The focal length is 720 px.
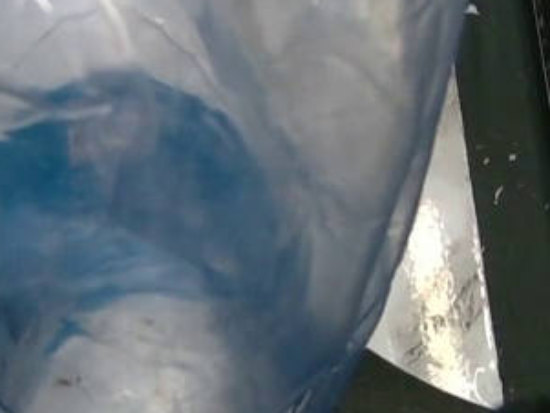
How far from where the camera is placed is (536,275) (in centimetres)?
28.3

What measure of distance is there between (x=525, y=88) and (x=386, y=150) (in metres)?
0.057

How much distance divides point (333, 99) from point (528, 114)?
73mm

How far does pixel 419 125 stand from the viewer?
0.277m

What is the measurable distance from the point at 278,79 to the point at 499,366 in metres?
0.134

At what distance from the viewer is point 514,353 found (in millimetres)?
283

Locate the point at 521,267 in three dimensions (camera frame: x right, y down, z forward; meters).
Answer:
(0.090, 0.022, 0.283)

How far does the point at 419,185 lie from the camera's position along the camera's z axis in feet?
0.912

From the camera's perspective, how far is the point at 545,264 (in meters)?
0.283

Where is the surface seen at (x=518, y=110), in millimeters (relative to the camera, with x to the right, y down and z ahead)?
(89, -36, 281)

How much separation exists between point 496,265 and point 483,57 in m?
0.078

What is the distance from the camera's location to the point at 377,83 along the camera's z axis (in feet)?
0.893

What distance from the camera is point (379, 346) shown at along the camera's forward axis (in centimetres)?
27.7

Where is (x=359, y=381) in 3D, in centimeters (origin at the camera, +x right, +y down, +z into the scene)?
(0.9, 2.0, 8.6)

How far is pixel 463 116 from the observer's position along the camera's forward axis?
278mm

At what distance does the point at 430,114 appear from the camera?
10.94 inches
